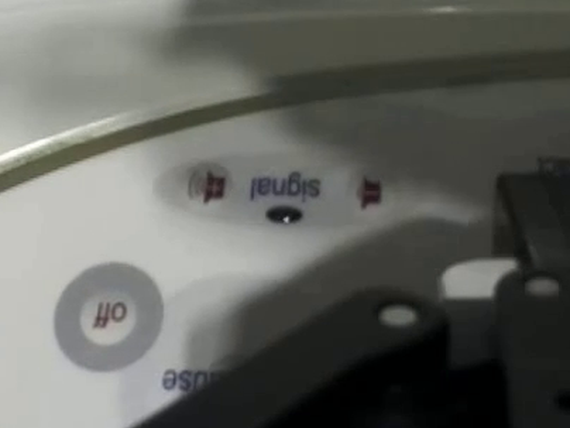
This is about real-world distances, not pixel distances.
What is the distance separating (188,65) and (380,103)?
0.037 m

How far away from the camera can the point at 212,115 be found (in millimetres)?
190

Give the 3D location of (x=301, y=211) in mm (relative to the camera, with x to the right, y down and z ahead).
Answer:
(3, -1, 179)

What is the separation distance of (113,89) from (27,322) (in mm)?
45

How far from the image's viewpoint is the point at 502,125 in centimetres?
18.2

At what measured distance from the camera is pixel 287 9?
0.650 ft

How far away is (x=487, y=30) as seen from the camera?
0.623ft

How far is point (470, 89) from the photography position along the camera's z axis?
0.185 meters

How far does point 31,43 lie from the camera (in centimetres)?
20.3

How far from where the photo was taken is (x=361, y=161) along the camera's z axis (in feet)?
0.596

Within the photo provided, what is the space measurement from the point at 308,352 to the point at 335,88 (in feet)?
0.274

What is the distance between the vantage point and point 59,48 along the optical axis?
201 millimetres

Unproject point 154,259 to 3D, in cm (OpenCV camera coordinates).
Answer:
(-2.2, 0.7, 18.1)

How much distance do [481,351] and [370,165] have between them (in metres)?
0.063

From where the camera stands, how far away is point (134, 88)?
0.194m

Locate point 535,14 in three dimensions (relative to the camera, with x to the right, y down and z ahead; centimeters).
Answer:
(4.7, -3.8, 19.0)
